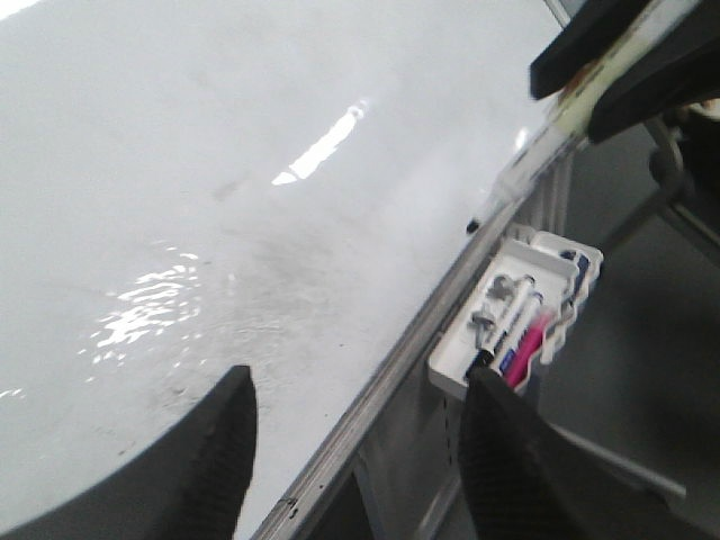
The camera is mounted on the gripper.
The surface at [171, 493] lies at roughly 68 mm from the camera.
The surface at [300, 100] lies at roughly 368 mm from the camera.
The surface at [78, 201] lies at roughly 276 mm from the camera.
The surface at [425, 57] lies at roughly 446 mm from the camera.
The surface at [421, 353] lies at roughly 378 mm from the camera.
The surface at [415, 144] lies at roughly 423 mm from the camera.
